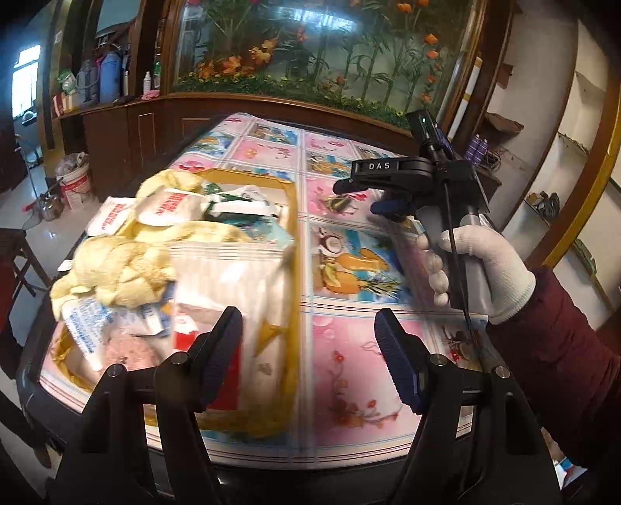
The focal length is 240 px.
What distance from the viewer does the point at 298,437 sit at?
0.140m

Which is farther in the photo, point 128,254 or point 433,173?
point 433,173

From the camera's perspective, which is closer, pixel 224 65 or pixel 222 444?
pixel 222 444

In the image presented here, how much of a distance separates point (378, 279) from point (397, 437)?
0.595ft

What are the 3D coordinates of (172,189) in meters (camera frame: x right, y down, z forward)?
(-0.138, -0.066, 0.210)

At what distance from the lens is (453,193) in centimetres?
17.9

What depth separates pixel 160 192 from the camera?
7.80 inches

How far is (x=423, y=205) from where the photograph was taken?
22.1cm

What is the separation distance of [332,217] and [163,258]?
25.4 cm

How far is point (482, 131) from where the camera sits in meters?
1.204

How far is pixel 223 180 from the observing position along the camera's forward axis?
1.010 feet

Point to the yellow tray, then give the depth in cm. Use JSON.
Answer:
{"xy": [287, 217], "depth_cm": 27.8}

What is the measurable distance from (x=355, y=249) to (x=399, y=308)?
9.8cm

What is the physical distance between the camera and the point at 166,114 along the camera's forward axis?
1.085m

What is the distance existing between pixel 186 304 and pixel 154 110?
1.515m

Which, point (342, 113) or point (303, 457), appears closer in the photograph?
point (303, 457)

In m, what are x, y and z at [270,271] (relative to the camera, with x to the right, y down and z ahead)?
(-0.022, 0.010, 0.143)

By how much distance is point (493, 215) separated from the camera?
142.0cm

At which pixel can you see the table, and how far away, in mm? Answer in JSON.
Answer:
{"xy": [342, 349], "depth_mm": 204}
